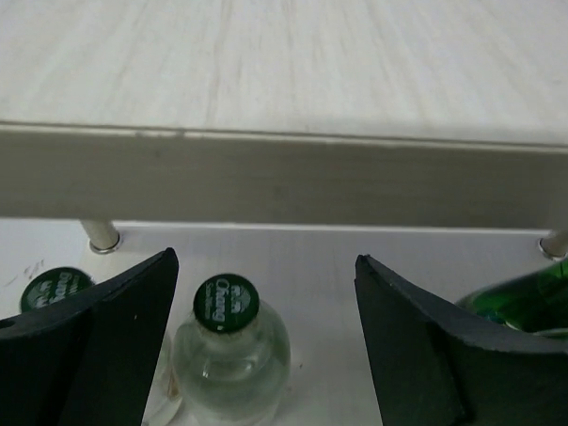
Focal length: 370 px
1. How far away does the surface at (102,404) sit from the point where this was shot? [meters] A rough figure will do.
0.09m from the camera.
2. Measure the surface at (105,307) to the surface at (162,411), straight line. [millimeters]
Estimated: 220mm.
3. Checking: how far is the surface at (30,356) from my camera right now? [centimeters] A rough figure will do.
Approximately 6cm.
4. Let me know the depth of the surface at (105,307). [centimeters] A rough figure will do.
About 9cm from the camera.
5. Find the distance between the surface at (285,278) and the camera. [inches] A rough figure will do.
Its depth is about 14in.
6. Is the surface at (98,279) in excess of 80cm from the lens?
Nope
